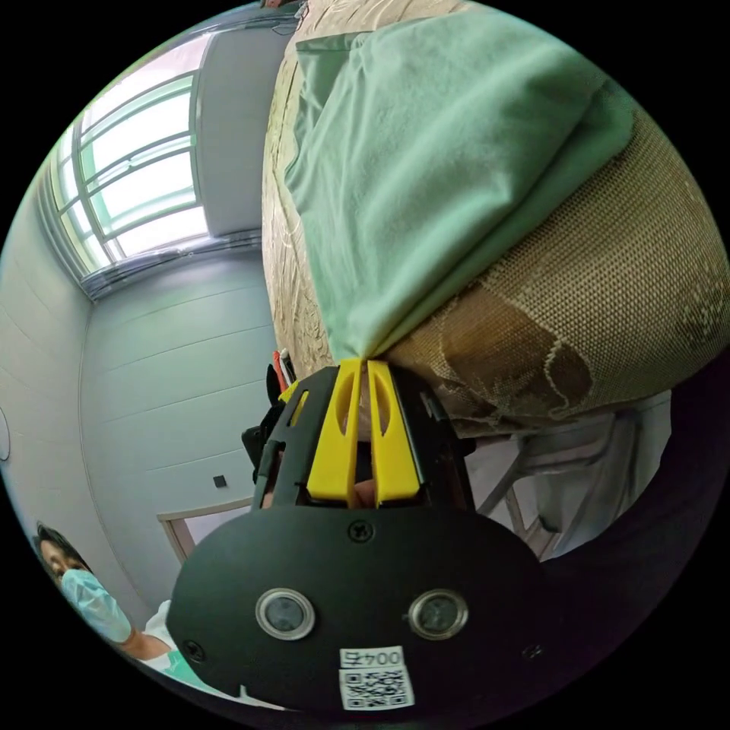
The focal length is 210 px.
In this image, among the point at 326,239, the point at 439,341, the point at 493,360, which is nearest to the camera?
the point at 493,360

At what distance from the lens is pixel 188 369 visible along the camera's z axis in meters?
1.748

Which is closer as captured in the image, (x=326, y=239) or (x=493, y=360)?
(x=493, y=360)

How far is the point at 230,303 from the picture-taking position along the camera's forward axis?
210.9cm

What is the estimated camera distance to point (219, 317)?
79.41 inches

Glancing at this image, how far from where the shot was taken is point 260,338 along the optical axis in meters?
2.122

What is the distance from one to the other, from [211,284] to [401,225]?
294.0cm

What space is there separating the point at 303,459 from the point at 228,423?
220.6cm

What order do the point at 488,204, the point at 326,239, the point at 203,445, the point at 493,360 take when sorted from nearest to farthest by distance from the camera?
the point at 488,204 < the point at 493,360 < the point at 326,239 < the point at 203,445

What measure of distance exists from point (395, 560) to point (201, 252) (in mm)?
3215

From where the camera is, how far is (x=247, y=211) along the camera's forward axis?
178.8 centimetres

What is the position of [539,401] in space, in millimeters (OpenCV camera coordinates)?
(101, 18, 100)

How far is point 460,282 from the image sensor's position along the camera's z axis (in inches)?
3.76

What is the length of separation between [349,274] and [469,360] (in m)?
0.136

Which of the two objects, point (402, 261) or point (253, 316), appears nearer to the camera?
point (402, 261)

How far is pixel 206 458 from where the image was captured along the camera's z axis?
158.5 cm

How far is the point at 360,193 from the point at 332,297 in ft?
0.404

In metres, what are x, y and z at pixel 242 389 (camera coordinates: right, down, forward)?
(-1.256, 0.186, 1.907)

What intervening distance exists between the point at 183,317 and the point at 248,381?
1.167 meters

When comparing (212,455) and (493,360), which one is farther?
(212,455)

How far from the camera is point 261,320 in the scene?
218.3 centimetres

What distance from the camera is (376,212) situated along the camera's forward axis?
0.397ft

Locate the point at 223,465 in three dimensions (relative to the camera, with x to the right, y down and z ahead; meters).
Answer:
(-1.380, 0.904, 1.631)
